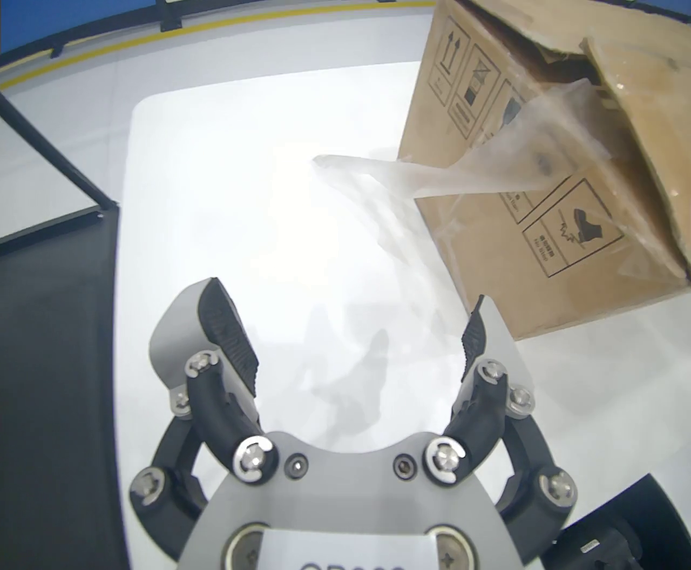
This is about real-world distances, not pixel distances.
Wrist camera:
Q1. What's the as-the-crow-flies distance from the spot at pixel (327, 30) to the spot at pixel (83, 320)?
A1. roughly 203.1 cm

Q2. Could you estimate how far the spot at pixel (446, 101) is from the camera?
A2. roughly 19.8 cm

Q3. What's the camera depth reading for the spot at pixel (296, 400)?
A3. roughly 21.1 cm

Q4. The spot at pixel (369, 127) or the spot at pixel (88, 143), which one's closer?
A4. the spot at pixel (369, 127)

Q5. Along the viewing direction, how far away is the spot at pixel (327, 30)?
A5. roughly 154.0 cm

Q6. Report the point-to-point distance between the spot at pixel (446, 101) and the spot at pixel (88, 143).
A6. roughly 163.7 cm

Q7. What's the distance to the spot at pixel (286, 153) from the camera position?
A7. roughly 31.3 cm

